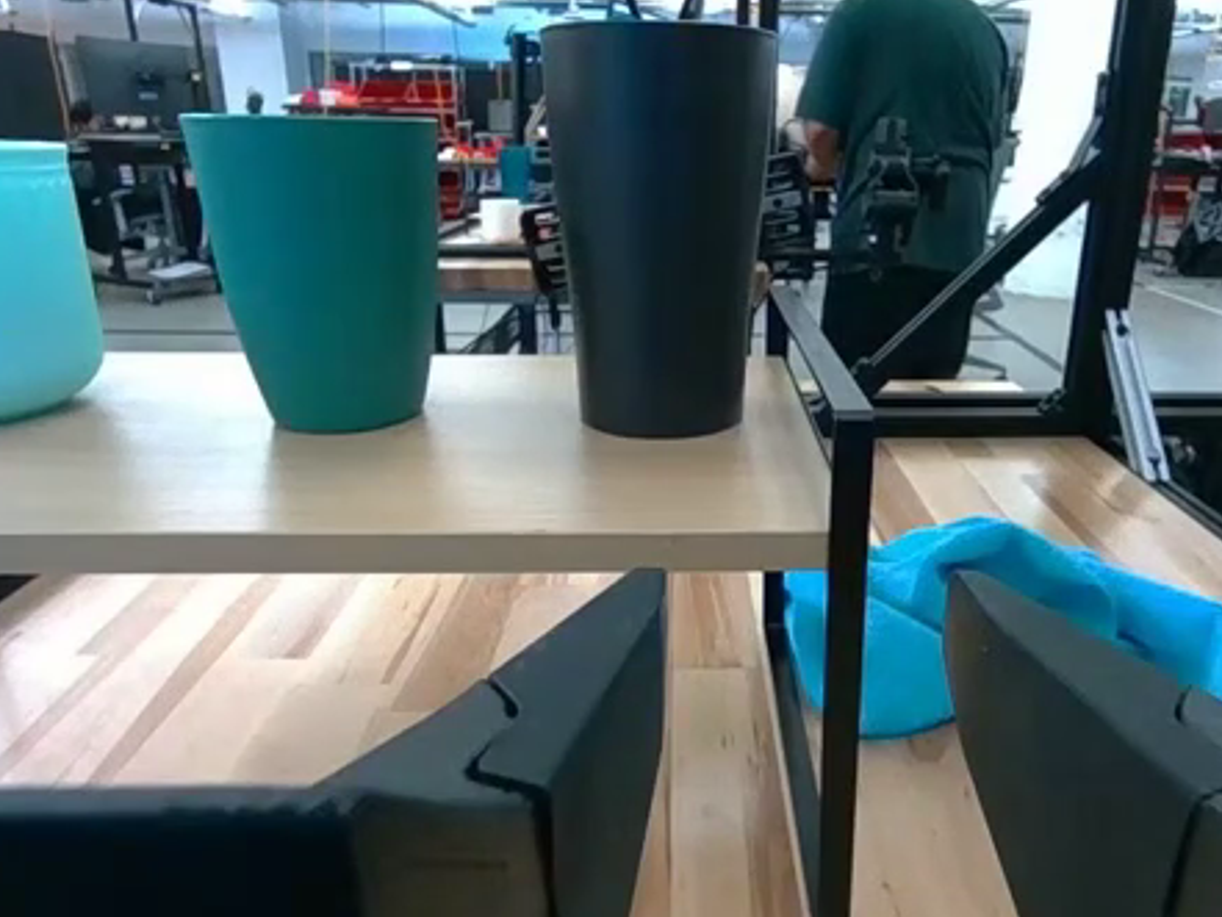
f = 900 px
Assuming grippers parked at each side edge of the image and the closer one picks things up, will the right gripper pick up the green cup @ (320, 187)? no
Which side edge of the image does the green cup @ (320, 187) manage to be nearer to than the black cup @ (658, 87), left or right? left
